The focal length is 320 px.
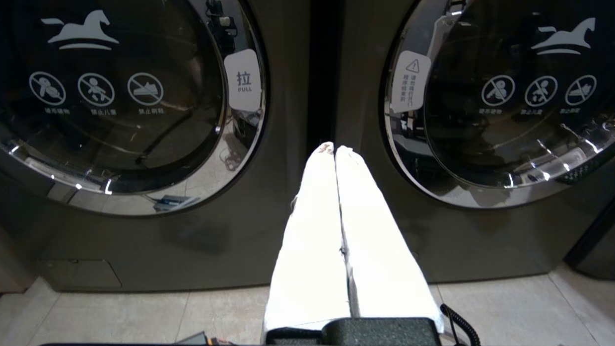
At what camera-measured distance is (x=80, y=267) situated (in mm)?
762

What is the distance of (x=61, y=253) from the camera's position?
73.4cm

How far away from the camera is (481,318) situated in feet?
2.64

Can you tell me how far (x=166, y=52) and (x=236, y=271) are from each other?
20.67 inches

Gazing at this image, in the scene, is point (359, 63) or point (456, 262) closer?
point (359, 63)

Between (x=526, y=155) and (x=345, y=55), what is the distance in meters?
0.41

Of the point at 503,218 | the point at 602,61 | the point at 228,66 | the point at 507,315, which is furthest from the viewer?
the point at 507,315

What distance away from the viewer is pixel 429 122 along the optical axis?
56.8 centimetres

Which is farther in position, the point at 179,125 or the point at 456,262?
the point at 456,262

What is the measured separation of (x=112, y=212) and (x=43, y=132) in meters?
0.18

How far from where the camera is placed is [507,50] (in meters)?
0.51

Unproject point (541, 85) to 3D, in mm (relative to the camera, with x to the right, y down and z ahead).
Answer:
(391, -146, 544)

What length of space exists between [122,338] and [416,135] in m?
0.80

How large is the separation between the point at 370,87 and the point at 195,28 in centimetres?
27.8

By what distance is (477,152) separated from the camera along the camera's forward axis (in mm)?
619

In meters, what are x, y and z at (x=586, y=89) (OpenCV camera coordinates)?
(0.475, -0.143, 0.557)

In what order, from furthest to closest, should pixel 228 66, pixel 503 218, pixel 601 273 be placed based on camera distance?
1. pixel 601 273
2. pixel 503 218
3. pixel 228 66

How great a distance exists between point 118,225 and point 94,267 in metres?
0.17

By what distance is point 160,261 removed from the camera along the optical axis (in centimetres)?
75.7

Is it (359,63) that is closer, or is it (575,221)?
(359,63)

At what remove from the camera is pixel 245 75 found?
1.669ft

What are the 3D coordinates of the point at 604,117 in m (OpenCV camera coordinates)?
(0.540, -0.100, 0.595)

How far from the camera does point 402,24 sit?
47.5cm
